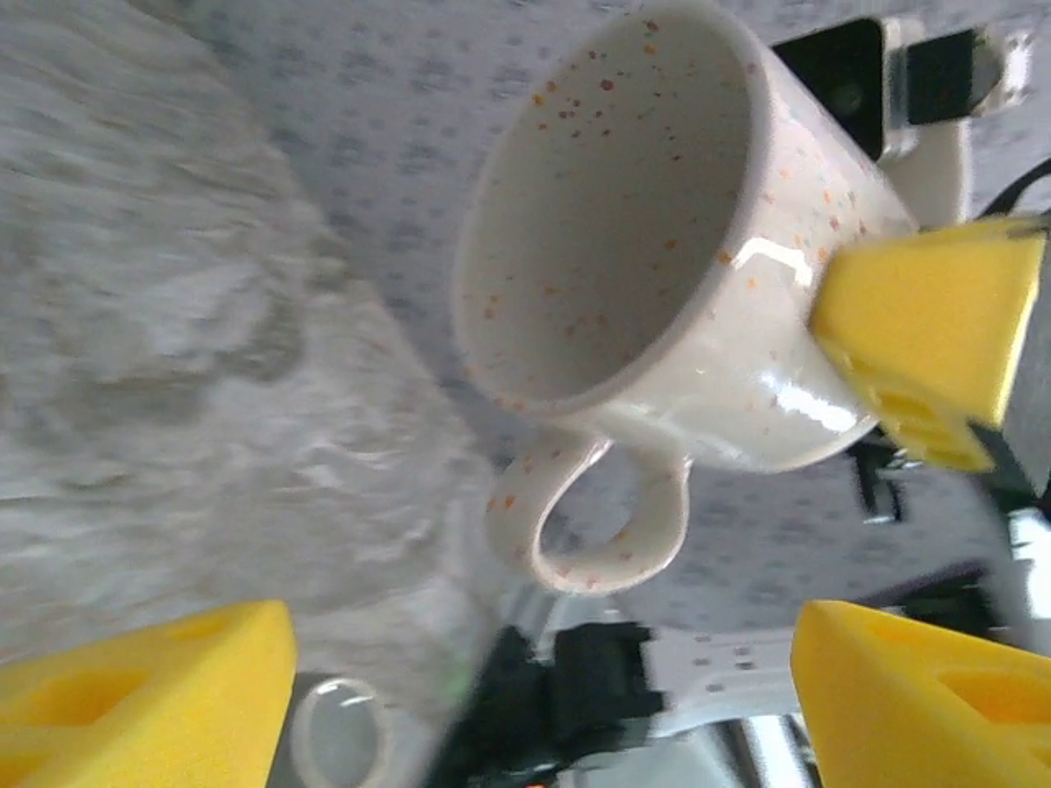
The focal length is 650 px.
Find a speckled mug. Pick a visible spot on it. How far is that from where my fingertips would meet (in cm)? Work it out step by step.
Where the fingertips would meet: pixel (542, 637), depth ≈ 9.3 cm
Speckled mug: pixel (669, 196), depth ≈ 16.8 cm
Ahead = object depth - fingertip depth = 16.8 - 9.3 = 7.5 cm
Right of the fingertips ≈ 3.4 cm
Down from the fingertips ≈ -8.7 cm
Straight-line distance = √(ahead² + right² + down²) = √(7.5² + 3.4² + (-8.7)²) = 12.0 cm
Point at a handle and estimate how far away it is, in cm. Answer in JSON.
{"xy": [560, 458], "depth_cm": 13.8}
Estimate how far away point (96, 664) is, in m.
0.071
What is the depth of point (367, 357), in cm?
62.1
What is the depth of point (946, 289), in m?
0.112
